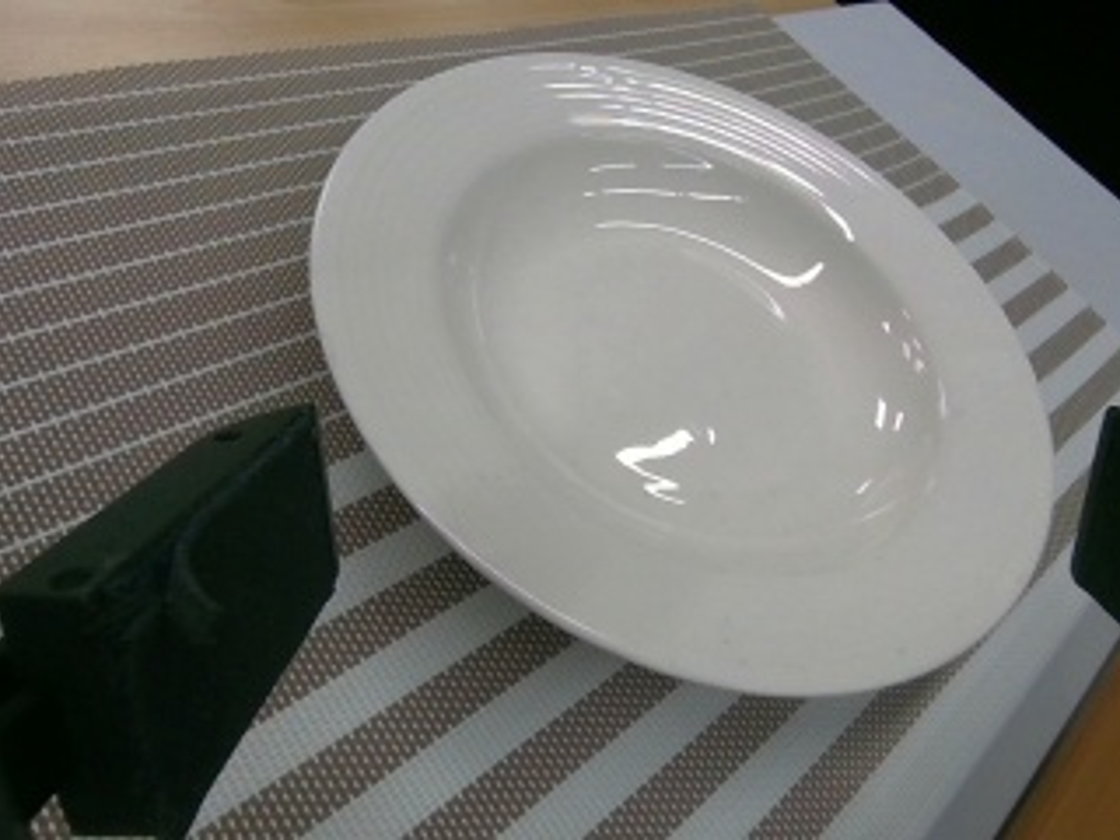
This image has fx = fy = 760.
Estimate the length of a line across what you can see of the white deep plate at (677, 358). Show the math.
Physical size: about 20.1 cm
Edge pixels: (347, 152), (1014, 596)
Size in pixels = sqrt((1014 - 347)^2 + (596 - 152)^2) = 801 px
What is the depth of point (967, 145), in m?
0.398
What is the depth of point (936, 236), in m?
0.266
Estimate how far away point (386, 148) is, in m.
0.201
